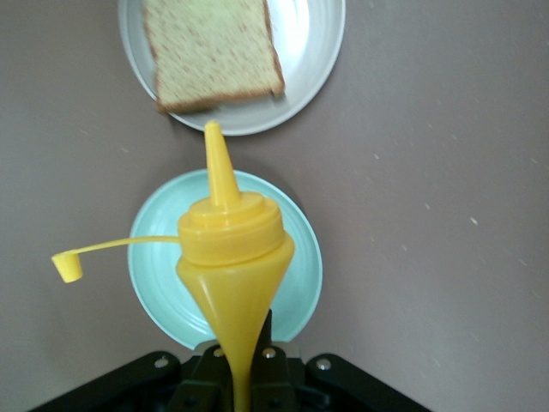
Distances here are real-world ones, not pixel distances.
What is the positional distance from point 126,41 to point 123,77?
4.2 cm

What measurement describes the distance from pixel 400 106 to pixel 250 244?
253mm

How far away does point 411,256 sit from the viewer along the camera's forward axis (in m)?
0.330

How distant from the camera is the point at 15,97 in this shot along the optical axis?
0.354m

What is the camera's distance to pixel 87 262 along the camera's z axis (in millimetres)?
380

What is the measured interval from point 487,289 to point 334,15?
11.67 inches

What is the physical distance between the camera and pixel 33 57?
0.343 m

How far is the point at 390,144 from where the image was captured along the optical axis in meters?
0.314

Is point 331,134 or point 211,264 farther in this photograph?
point 331,134

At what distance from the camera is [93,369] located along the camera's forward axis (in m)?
0.407

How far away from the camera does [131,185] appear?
0.355 m

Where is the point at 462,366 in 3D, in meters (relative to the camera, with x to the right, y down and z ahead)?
(0.195, 0.167, 0.344)

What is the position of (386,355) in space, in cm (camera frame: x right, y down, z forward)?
(11.7, 15.9, 35.3)

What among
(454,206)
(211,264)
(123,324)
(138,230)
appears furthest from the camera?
(123,324)

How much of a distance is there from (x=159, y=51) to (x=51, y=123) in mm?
158

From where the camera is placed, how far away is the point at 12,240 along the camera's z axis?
388 millimetres

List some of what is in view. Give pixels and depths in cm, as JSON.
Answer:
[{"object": "yellow squeeze bottle", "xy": [230, 257], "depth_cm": 11.1}]

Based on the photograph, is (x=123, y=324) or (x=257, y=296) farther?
(x=123, y=324)
